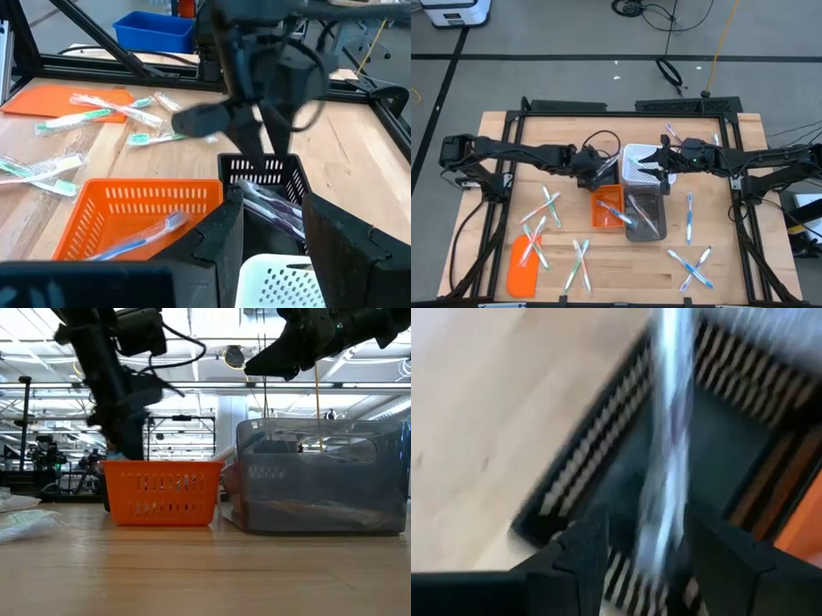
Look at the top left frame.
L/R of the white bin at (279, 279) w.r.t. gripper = right
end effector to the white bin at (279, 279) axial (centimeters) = 8.9
